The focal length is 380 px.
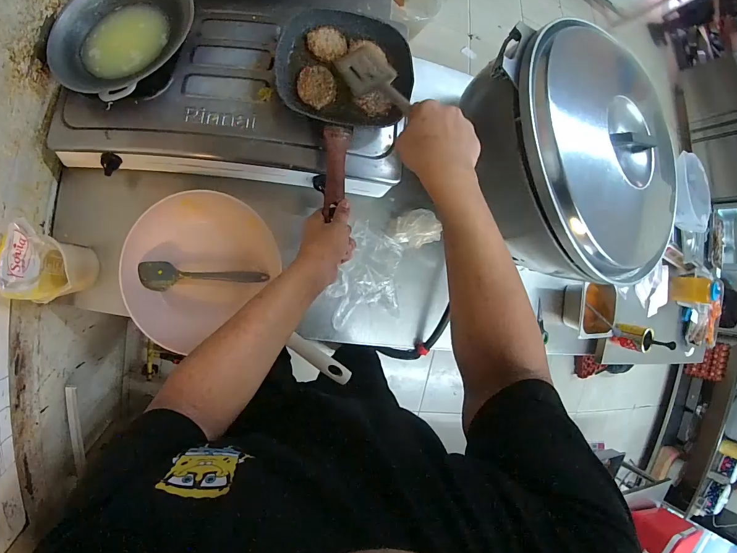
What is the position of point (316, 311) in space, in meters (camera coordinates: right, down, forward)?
(-0.109, 0.074, 0.795)

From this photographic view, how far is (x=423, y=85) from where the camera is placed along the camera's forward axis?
88.1cm

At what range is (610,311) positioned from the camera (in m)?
0.96

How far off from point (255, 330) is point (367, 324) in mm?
386

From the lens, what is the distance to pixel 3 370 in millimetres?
442

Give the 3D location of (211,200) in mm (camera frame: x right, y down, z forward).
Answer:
(-308, -153, 701)

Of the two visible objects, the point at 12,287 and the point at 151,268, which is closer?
the point at 12,287

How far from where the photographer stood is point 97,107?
52.9 centimetres

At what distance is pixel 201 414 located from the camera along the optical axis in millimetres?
394

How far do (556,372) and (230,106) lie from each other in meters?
2.00

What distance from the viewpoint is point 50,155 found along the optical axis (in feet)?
1.75

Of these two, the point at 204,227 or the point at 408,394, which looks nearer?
the point at 204,227

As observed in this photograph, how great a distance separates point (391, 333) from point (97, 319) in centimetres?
86.4

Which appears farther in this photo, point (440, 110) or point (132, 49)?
point (132, 49)

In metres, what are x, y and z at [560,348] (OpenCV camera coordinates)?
(0.562, 0.201, 0.992)

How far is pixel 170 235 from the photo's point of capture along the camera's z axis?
2.208ft

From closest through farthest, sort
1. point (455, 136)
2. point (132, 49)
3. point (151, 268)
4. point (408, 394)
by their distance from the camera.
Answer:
point (455, 136) → point (132, 49) → point (151, 268) → point (408, 394)

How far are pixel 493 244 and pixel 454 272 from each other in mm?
54

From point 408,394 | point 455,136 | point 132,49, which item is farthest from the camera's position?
point 408,394

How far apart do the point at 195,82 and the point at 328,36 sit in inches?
10.33

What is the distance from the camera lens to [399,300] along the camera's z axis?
32.39 inches

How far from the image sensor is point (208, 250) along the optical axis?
2.278ft

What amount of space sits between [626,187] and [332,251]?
492 millimetres
